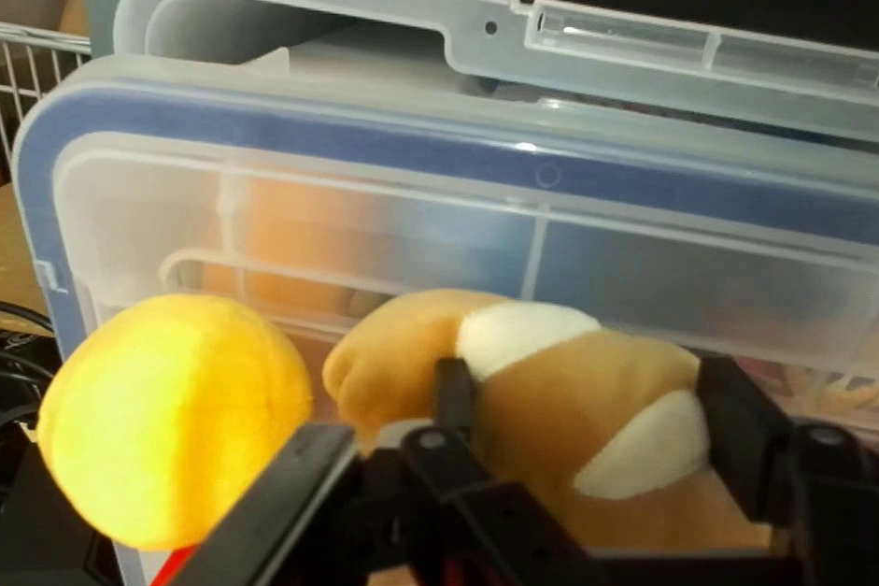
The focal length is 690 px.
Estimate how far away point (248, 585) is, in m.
0.087
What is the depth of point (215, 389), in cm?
16.2
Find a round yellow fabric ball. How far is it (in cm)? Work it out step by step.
Pixel: (176, 422)
Endpoints: (78, 514), (256, 312)
Size in pixels = sqrt((256 - 78)^2 + (514 - 312)^2) = 269 px
Physical size: about 6.5 cm
Depth = focal length * physical size / size in pixels = 690 * 6.5 / 269 = 16.7 cm
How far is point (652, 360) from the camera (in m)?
0.167
